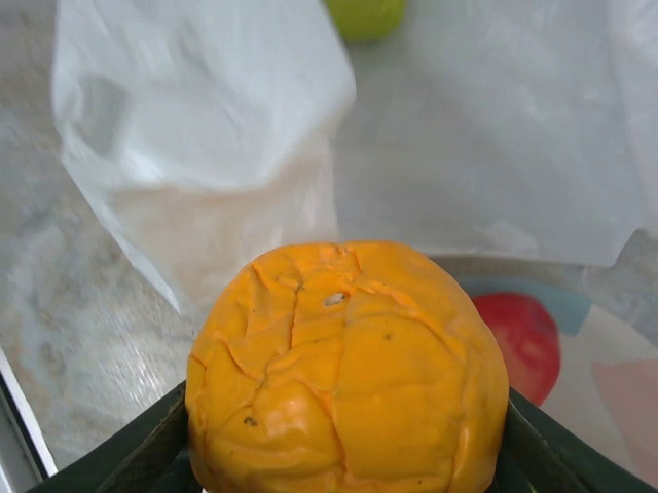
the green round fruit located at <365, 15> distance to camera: 26 cm
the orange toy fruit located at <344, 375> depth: 7 cm
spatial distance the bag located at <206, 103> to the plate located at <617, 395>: 25 cm
